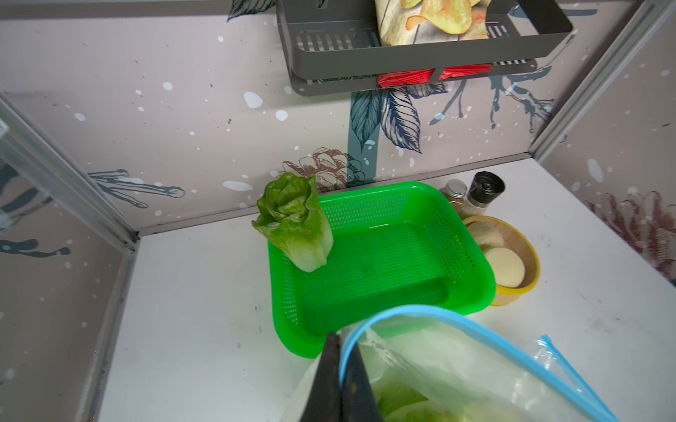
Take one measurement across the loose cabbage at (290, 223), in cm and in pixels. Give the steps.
Physical size ≈ 16.9 cm
Edges: (277, 179), (305, 271)
Size in the image = √((305 - 277)² + (271 - 179)²) = 96 px
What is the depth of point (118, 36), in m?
0.333
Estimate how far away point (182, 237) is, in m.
0.540
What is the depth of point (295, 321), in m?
0.418
